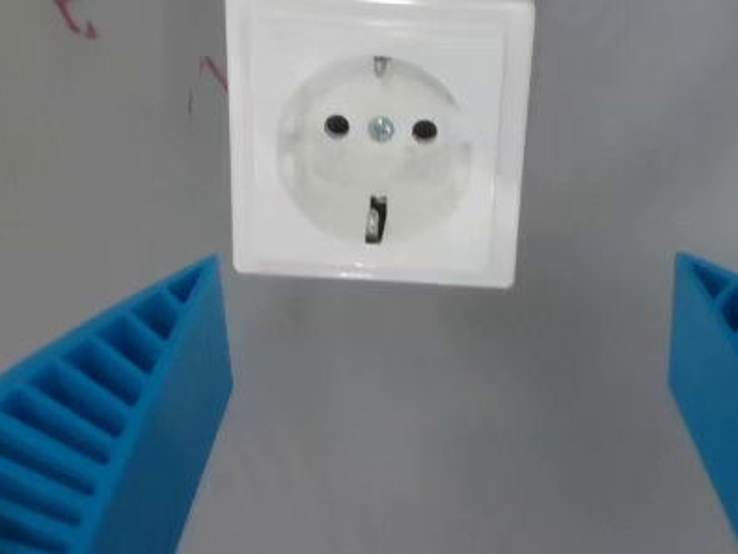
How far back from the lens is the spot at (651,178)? 0.28 metres
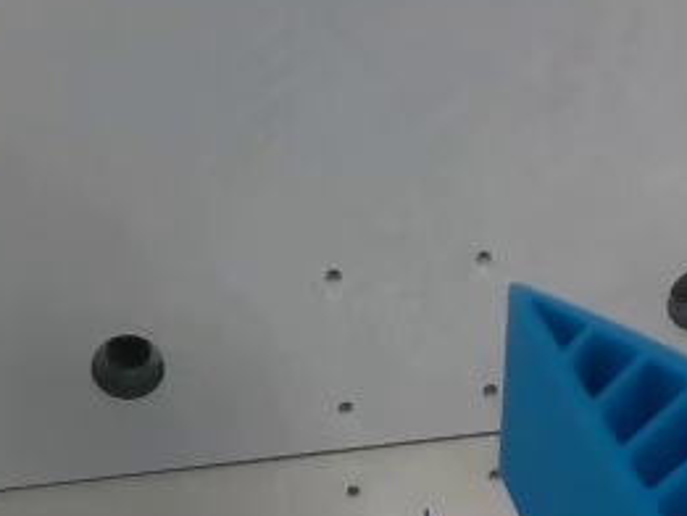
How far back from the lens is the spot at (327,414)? 0.40 metres
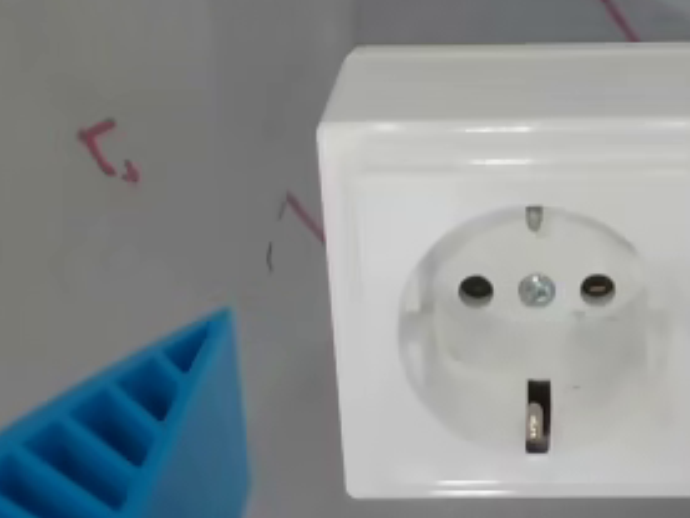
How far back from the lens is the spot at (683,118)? 0.21 metres
